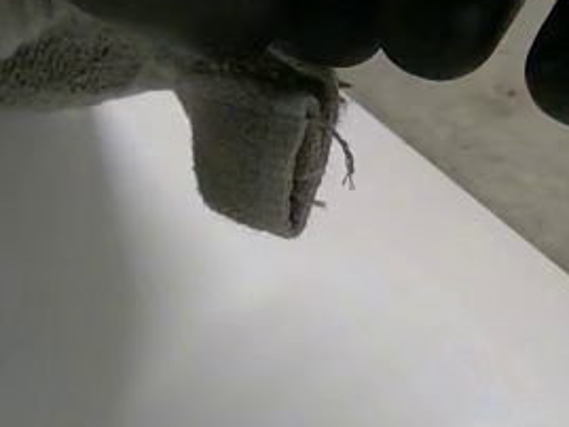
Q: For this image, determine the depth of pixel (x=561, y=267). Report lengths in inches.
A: 22.9 in
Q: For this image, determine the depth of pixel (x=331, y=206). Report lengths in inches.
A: 19.2 in
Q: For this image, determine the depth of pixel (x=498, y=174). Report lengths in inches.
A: 23.3 in
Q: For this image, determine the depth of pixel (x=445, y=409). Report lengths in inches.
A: 15.8 in
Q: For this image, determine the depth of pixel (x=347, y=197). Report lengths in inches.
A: 19.9 in
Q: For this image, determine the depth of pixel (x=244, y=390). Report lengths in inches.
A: 13.8 in
